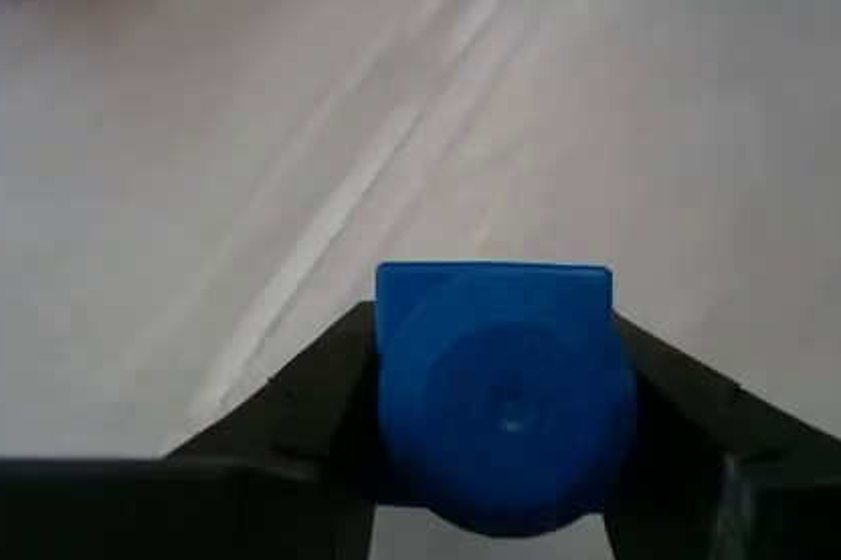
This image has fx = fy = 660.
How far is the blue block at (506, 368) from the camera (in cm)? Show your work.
Real size ≈ 2.9 cm
Endpoints: (506, 263), (506, 536)
Apparent size = 536 − 263 = 273 px
Distance from the camera = focal length × real size ÷ apparent size = 660 × 2.9 ÷ 273 = 7.0 cm
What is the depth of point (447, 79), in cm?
18.5
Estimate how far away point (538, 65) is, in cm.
18.9
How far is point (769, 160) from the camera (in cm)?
18.3
